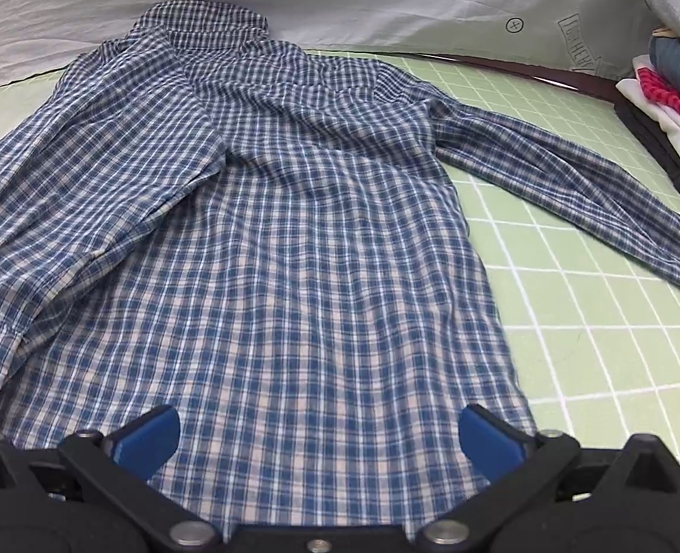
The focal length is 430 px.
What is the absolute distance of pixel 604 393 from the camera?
0.664 ft

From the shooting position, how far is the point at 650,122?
47.1cm

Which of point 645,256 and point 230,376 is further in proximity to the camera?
point 645,256

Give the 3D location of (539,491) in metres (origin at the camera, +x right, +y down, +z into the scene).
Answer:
(0.036, 0.037, 0.064)

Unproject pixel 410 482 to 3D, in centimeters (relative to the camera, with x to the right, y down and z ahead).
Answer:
(2.9, 8.2, 16.0)

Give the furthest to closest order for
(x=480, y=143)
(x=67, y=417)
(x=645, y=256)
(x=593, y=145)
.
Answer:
1. (x=593, y=145)
2. (x=480, y=143)
3. (x=645, y=256)
4. (x=67, y=417)

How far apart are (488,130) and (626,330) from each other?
201mm

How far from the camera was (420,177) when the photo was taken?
316 millimetres

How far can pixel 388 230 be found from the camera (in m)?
0.269

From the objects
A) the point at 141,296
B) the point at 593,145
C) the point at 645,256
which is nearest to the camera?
the point at 141,296

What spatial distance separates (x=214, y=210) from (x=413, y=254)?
123mm

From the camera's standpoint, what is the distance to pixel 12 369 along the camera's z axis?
16.5 centimetres

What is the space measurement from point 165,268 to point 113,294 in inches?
1.33

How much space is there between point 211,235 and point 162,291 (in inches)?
1.92

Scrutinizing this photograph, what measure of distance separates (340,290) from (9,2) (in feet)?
2.177

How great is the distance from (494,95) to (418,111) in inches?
9.25

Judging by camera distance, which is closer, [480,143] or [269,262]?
[269,262]

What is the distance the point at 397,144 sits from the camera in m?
0.313

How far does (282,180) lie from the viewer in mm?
291

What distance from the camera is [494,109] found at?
18.10 inches

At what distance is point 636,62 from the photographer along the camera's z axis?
52.0cm

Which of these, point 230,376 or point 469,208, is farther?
point 469,208

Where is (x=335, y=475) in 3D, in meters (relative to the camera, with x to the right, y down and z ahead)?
(-0.001, 0.080, 0.162)
